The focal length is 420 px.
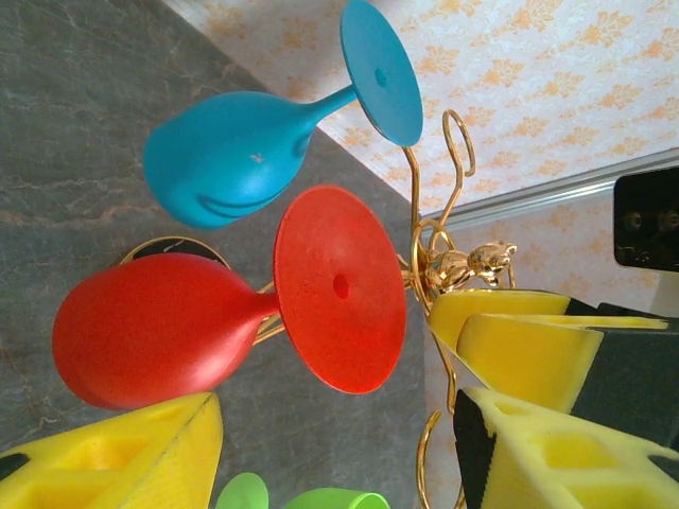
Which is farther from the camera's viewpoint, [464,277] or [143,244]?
[143,244]

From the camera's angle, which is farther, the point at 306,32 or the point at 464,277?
the point at 306,32

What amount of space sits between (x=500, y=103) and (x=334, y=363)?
62.2cm

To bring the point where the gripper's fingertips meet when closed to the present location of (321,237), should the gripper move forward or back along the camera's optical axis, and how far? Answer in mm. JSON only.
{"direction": "forward", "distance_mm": 54}

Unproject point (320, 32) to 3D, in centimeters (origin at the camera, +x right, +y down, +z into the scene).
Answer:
(-1.7, -28.5, 52.9)

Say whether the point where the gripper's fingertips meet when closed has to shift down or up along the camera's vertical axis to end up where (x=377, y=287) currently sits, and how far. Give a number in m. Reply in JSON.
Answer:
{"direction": "up", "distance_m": 0.022}

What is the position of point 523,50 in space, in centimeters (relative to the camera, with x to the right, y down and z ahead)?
(24.9, -27.0, 54.4)

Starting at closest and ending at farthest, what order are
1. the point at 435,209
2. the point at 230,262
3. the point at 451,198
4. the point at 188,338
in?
the point at 188,338, the point at 451,198, the point at 230,262, the point at 435,209

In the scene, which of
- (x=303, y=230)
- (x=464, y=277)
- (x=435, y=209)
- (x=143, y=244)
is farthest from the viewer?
(x=435, y=209)

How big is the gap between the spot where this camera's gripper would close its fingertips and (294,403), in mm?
474

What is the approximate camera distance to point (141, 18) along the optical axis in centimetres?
46.2

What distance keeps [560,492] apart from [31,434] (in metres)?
0.38

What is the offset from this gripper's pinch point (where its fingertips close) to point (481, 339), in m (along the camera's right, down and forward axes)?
(0.047, -0.007, 0.043)

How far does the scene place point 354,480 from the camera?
1.984 feet

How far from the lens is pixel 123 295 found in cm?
19.9

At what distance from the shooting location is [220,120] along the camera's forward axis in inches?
9.69

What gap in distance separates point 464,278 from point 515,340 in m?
0.11

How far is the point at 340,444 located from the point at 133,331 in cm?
47.6

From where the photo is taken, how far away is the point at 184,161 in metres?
0.26

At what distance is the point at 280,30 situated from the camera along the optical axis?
0.53 metres

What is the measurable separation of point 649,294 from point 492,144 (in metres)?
0.37

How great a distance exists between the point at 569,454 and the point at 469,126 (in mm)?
692

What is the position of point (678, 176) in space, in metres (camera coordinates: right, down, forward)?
(0.133, -0.031, 0.160)

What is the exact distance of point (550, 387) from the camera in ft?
0.40

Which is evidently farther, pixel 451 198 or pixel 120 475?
pixel 451 198

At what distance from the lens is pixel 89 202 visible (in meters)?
0.38

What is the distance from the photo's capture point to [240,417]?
46.8 cm
